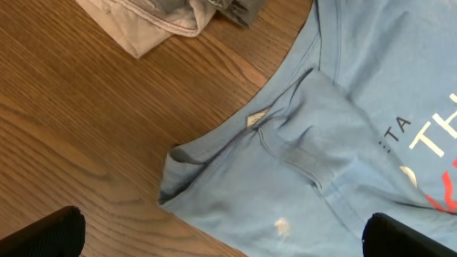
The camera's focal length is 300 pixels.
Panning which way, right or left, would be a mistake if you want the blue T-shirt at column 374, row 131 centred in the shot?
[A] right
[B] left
B
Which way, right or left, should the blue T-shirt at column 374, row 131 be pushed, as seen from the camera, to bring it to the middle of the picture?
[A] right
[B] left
B
